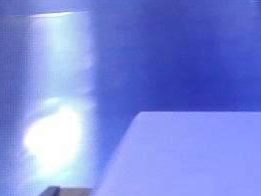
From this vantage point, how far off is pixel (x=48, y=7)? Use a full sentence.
The distance between the camera and pixel (x=48, y=7) comes out to 54.8 centimetres.
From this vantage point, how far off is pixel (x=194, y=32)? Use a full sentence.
The distance between the camera and pixel (x=194, y=32) comes out to 52.7 centimetres.
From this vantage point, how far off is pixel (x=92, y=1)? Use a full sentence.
The distance between the camera and pixel (x=92, y=1) comes out to 54.5 centimetres.
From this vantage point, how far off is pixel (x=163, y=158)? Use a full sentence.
The distance between the camera and pixel (x=163, y=158) comes out to 10.6 centimetres.
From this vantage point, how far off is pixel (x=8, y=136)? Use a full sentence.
The distance between the camera and pixel (x=8, y=136) comes out to 44.1 centimetres.
